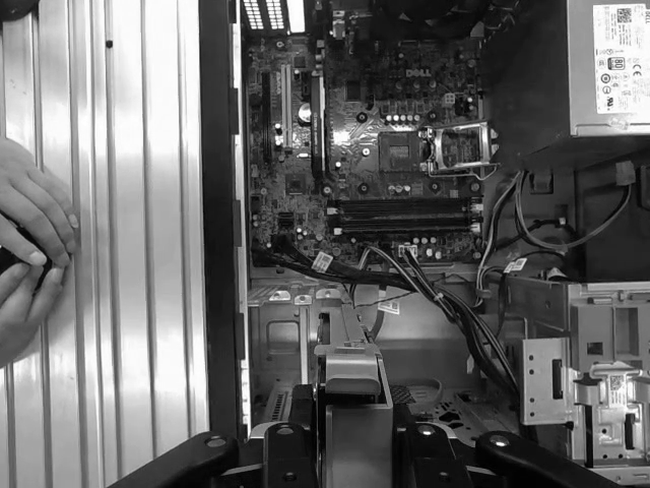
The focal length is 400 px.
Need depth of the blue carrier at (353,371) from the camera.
12.4 centimetres

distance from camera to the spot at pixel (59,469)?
44.7 centimetres

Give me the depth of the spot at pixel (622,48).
28.6 centimetres

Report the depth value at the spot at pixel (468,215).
42.3 centimetres

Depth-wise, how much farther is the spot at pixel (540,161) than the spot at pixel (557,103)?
7.4 centimetres

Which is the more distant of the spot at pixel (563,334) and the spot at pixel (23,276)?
the spot at pixel (23,276)

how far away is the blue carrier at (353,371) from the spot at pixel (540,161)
34.1 centimetres

